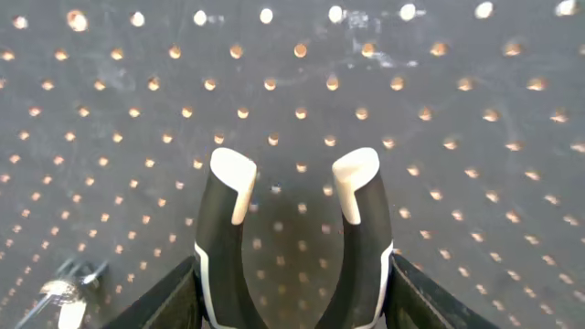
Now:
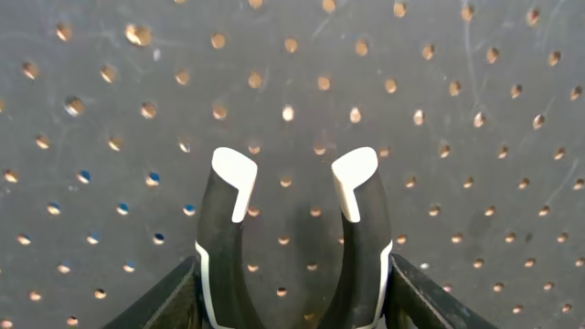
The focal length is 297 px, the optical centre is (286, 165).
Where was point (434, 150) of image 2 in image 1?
[460, 232]
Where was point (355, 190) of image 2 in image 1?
moved
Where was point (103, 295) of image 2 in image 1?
hidden
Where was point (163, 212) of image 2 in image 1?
[259, 258]
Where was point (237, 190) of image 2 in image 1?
moved
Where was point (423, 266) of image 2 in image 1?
hidden
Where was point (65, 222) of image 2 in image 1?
hidden
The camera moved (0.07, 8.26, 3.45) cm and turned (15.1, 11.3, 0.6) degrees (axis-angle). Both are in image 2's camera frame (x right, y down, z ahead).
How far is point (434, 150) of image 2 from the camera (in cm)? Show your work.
In image 1: (460, 232)
Lens distortion: small
With the camera's turn undone = (460, 232) rotated by (-15.1, -11.3, -0.6) degrees = (402, 309)
Disparity in y = 309 - 150 = 159 px
Pixels from centre = 309 - 165 = 144 px
Depth = (focal length * move down - pixels from centre * move ahead) / disparity = (297 * 8.26 - 144 * 3.45) / 159 = (2453.22 - 496.8) / 159 = 1956.42 / 159 = 12.3 cm
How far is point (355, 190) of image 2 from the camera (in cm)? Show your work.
In image 1: it moved, so can't triangulate
Estimated depth ≈ 7.9 cm
